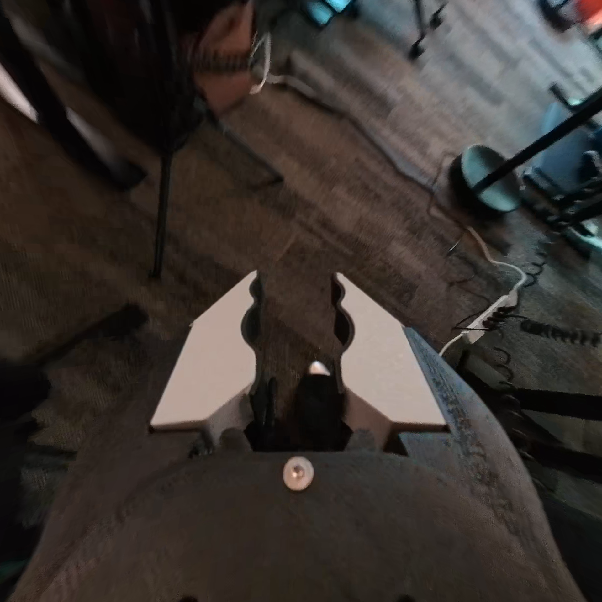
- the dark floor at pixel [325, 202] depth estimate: 97.8 cm.
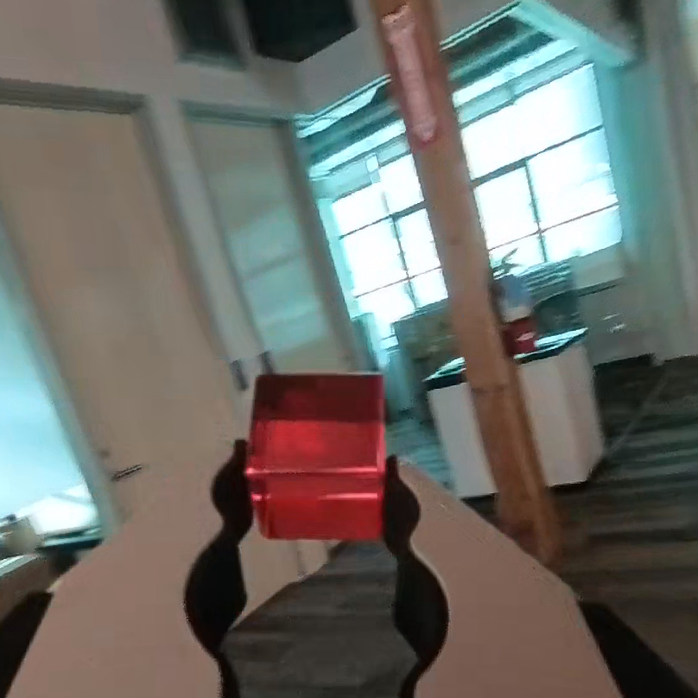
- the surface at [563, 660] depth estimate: 7.8 cm.
